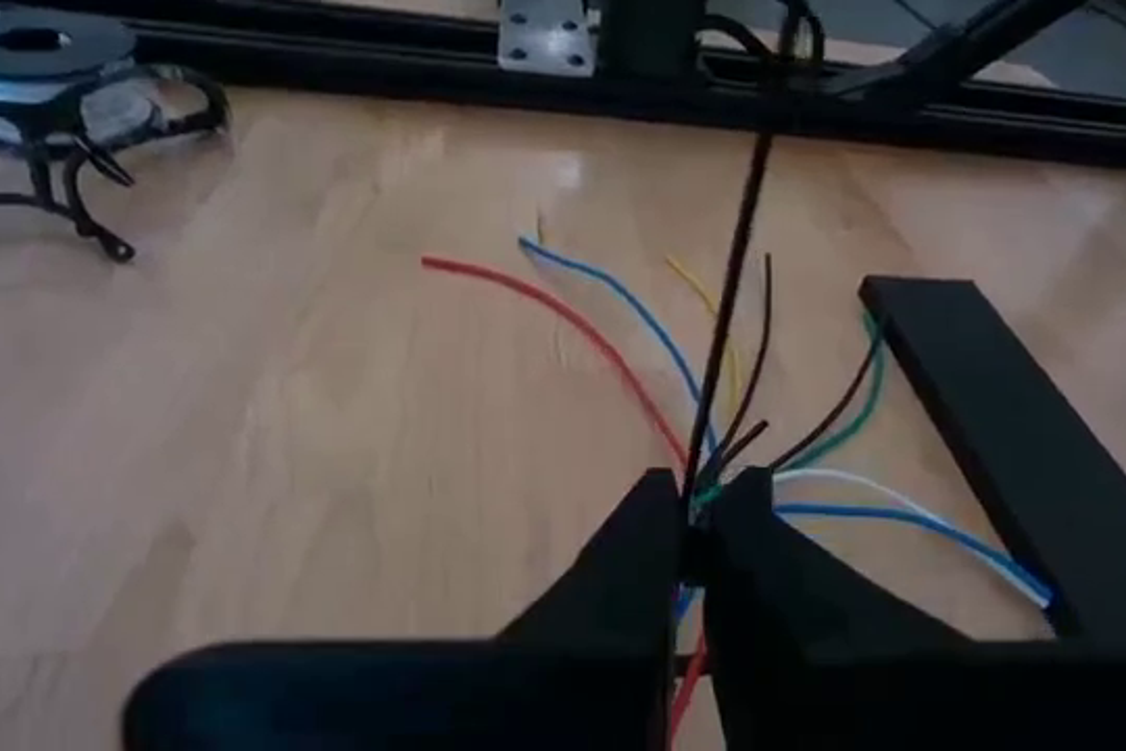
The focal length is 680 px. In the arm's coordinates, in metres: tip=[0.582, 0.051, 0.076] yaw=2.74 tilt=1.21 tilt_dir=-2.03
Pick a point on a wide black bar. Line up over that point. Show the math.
Wide black bar: pixel (1083, 530)
Where the gripper would land: (632, 691)
Gap right in the image ≈ 0.134 m
Gap up in the image ≈ 0.050 m
Image right, in the arm's axes = (cos(yaw), sin(yaw)) = (cos(2.74), sin(2.74)) = (-0.920, 0.391)
Image up, in the arm's axes = (-sin(yaw), cos(yaw)) = (-0.391, -0.920)
Move = gap right × image right + gap up × image up = 0.134 × (-0.920, 0.391) + 0.050 × (-0.391, -0.920) = (-0.143, 0.006) m
Target = tip + move = (0.582, 0.051) + (-0.143, 0.006) = (0.439, 0.057) m
Distance to move = √((-0.143)² + 0.006²) = 0.143 m
Lined up before moving (within 0.02 m)? 0.143 ≥ 0.02, so no
